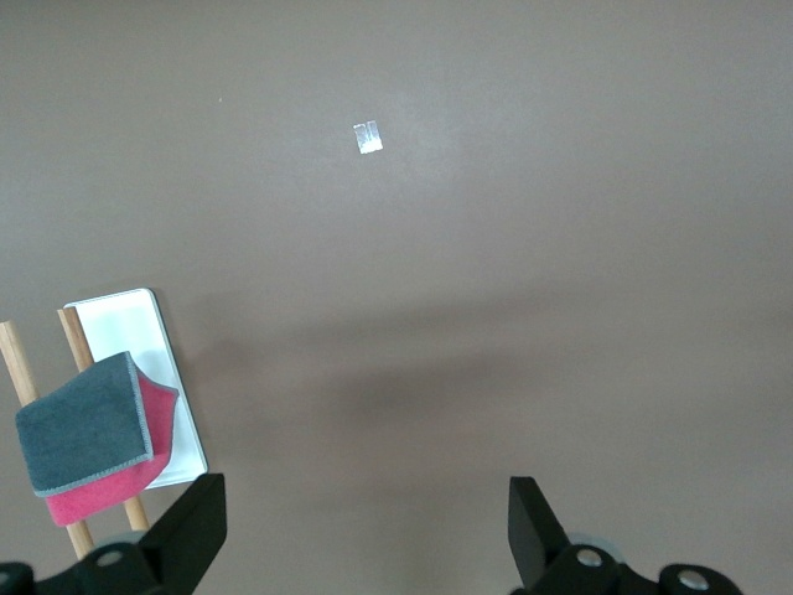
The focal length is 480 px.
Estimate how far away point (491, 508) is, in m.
0.582
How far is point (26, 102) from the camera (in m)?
0.501
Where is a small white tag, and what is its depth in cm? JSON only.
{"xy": [367, 138], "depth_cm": 50.1}
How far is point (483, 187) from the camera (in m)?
0.508
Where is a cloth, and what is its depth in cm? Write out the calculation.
Location: (89, 434)
Edges: (70, 381), (137, 492)
Size in pixels = sqrt((137 - 70)^2 + (492 - 381)^2) = 130 px
Real size ≈ 12.9 cm
Distance = focal length * real size / size in pixels = 480 * 12.9 / 130 = 47.6 cm
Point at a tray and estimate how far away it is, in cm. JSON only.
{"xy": [118, 326], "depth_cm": 54.8}
